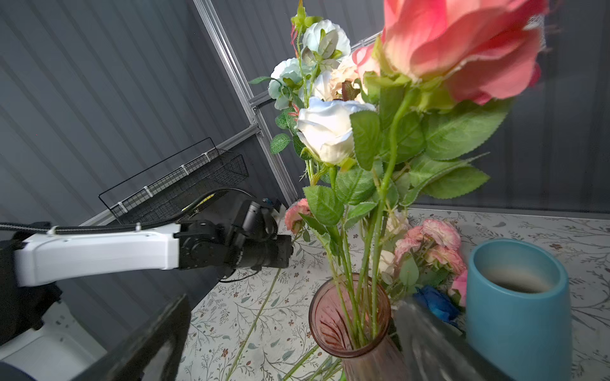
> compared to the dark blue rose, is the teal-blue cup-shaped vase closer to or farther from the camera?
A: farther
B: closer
B
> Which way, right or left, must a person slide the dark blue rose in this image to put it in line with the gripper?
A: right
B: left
B
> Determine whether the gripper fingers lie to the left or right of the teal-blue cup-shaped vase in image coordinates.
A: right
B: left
B
